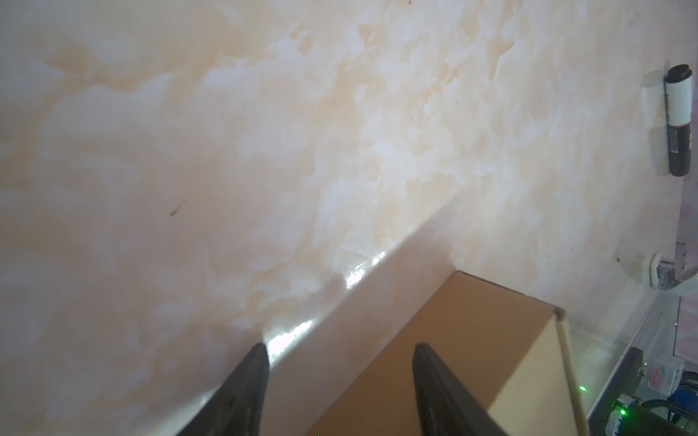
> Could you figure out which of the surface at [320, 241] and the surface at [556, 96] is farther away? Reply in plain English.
The surface at [556, 96] lies farther out.
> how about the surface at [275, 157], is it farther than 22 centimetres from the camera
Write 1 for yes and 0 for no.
0
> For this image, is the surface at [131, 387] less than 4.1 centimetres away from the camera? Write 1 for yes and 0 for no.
0
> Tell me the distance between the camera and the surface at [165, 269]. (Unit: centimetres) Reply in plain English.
The depth is 7.9 centimetres.
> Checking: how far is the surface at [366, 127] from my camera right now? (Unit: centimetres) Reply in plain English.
I'd estimate 10.4 centimetres.
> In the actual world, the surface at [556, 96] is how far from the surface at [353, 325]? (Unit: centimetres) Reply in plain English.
My estimate is 19.6 centimetres.
